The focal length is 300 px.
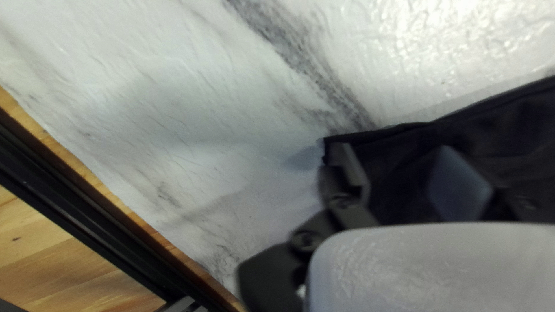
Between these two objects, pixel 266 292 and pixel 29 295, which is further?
pixel 29 295

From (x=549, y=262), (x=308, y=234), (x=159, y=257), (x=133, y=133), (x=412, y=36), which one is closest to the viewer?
(x=549, y=262)

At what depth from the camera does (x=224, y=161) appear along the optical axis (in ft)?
0.553

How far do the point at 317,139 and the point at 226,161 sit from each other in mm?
51

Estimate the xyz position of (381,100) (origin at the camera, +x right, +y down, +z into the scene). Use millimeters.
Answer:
(56, -28, 150)

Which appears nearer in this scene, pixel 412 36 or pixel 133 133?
pixel 412 36

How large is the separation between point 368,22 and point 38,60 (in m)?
0.142

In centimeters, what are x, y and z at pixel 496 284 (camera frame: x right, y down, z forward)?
(4.9, 2.7, 6.5)

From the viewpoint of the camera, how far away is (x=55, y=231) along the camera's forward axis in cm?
20.7

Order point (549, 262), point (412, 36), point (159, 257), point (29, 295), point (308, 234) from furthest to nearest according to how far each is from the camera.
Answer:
point (29, 295), point (159, 257), point (412, 36), point (308, 234), point (549, 262)

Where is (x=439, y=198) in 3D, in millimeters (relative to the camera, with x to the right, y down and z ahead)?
(84, 20, 150)

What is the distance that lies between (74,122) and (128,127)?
25 millimetres

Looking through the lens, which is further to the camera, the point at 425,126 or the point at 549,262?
the point at 425,126

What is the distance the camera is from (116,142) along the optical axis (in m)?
0.158

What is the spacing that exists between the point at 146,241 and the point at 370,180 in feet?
0.503

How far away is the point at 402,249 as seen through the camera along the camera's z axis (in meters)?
0.074

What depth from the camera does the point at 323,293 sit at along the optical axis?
67 millimetres

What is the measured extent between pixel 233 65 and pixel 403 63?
7.7 centimetres

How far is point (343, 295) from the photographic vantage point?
66 mm

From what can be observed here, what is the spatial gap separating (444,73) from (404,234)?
0.100 meters

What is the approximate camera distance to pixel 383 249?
74 millimetres

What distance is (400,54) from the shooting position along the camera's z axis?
137 mm

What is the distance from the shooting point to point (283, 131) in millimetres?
158
